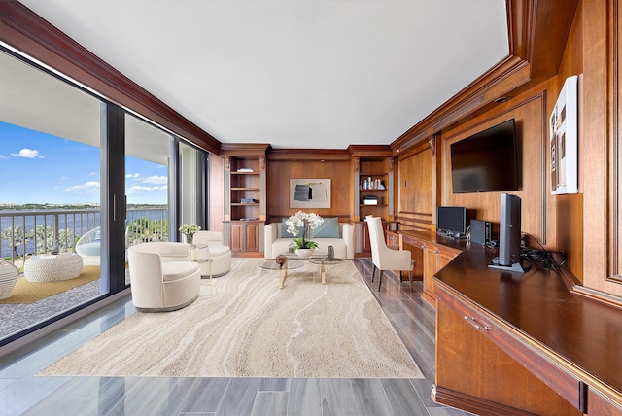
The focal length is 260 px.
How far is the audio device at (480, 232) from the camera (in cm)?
273.2
